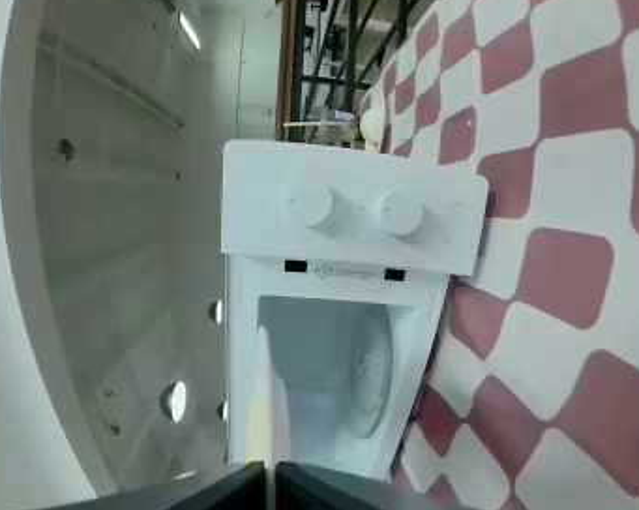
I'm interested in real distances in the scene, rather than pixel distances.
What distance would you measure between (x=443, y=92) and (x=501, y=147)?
0.531 ft

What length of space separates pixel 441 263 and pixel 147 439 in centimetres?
505.9

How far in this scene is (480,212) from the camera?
0.866ft

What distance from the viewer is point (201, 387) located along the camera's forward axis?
5.37 metres

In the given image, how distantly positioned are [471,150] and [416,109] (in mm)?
186

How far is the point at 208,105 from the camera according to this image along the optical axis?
194.87 inches

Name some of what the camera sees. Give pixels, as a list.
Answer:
- plate (261, 415)
- microwave (341, 304)

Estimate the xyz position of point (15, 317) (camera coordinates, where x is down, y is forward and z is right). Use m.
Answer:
(0.200, 0.852, -1.384)

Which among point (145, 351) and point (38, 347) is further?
point (145, 351)

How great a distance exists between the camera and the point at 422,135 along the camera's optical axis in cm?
43.8

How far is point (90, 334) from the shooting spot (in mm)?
2614

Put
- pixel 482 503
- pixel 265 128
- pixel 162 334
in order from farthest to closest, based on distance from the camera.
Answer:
pixel 265 128 > pixel 162 334 > pixel 482 503

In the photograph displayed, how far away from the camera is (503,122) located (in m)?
0.26

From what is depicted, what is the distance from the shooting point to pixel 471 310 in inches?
11.32

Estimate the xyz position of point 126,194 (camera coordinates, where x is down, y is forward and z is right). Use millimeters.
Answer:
(-952, 3412, -2566)

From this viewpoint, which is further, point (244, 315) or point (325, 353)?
point (325, 353)

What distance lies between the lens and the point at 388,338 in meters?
0.36

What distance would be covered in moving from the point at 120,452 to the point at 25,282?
3370 mm
